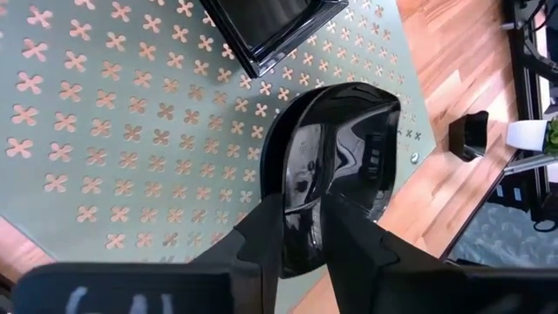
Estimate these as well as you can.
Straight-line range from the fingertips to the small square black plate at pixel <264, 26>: 8.3 centimetres.
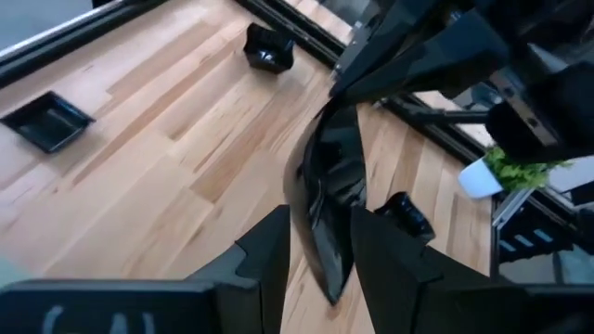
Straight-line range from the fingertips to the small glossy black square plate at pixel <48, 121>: 38.2 centimetres.
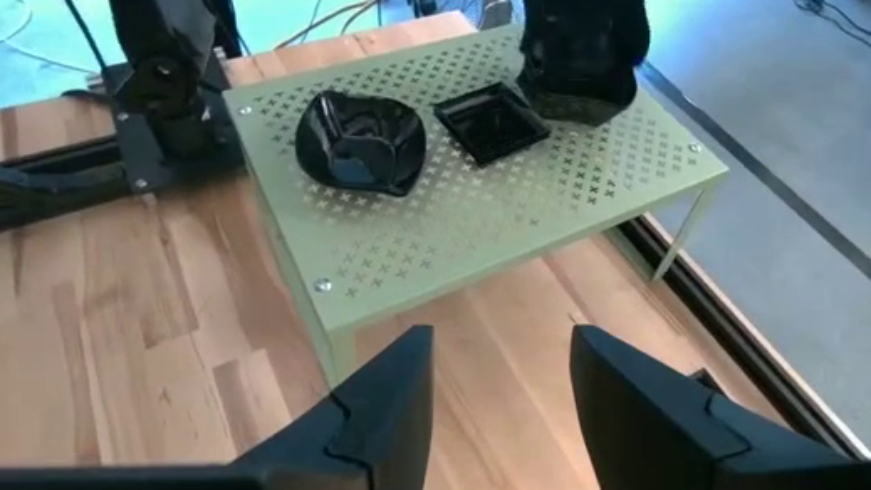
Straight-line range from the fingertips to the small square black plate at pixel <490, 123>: 31.3 centimetres.
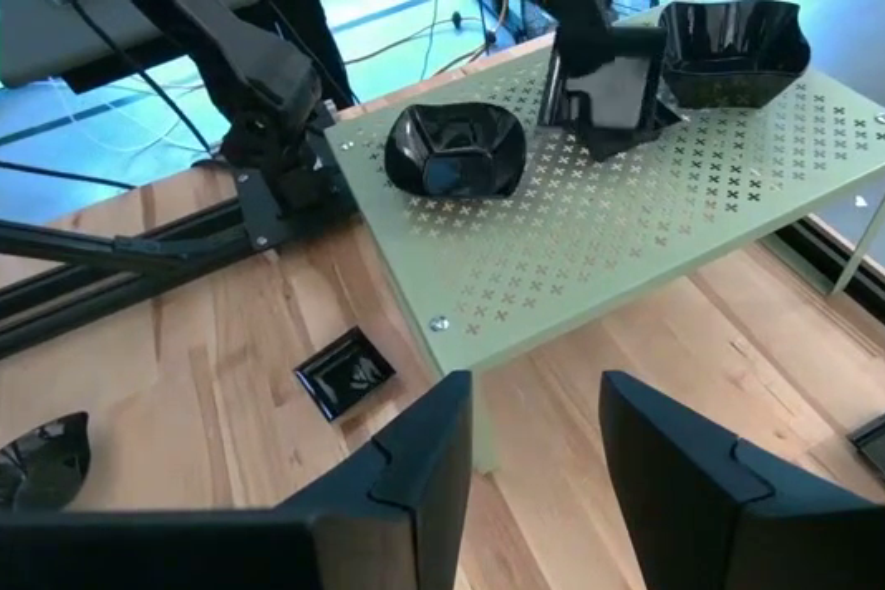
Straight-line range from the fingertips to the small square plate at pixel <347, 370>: 34.5 centimetres.
